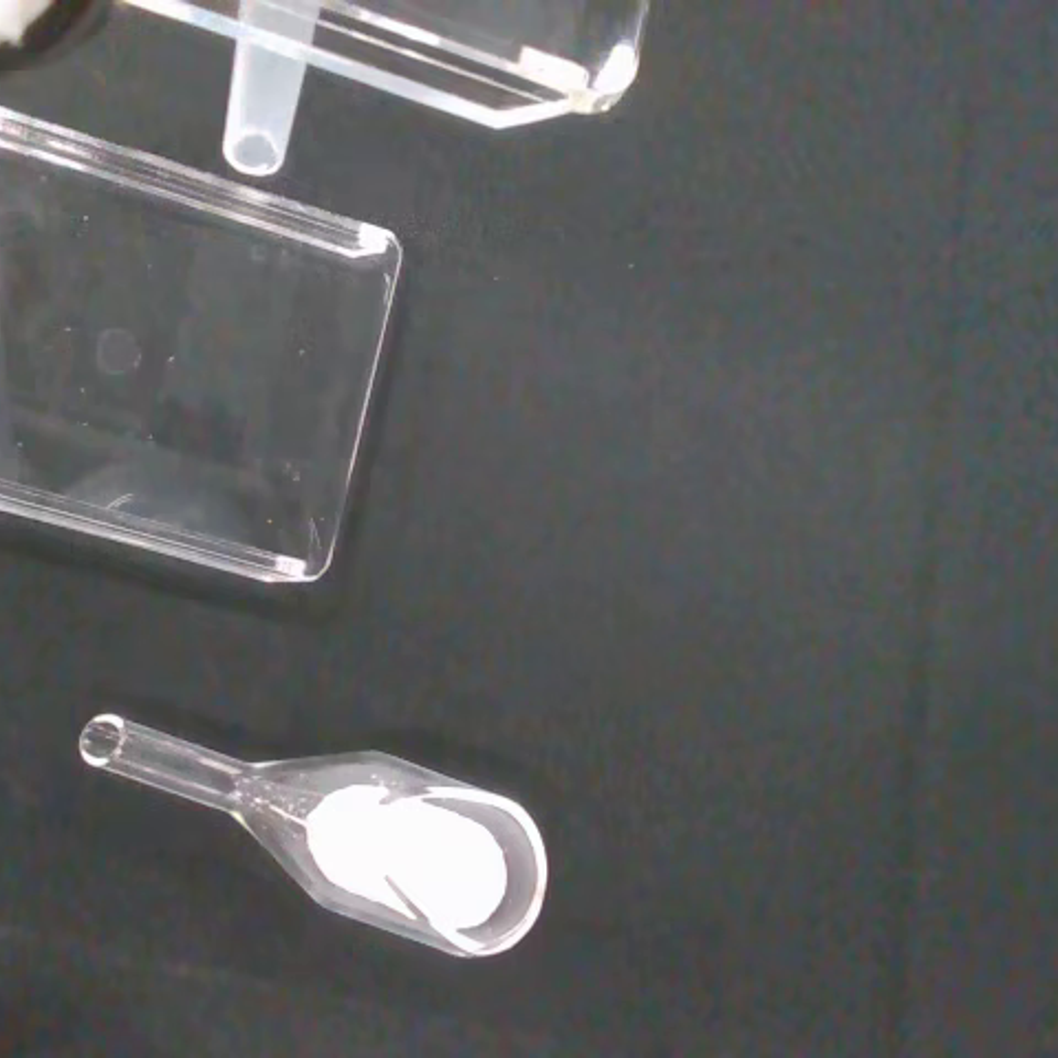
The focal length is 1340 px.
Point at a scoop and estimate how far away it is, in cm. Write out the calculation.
Position in the image: (415, 854)
Edge pixels: (85, 732), (540, 898)
Size in the image = sqrt((540 - 85)^2 + (898 - 732)^2) = 484 px
Actual size: about 10.9 cm
Distance from the camera = focal length * actual size / size in the image = 1340 * 10.9 / 484 = 30.2 cm
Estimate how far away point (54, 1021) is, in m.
0.287
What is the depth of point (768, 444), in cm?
36.6
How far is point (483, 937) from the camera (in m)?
0.302
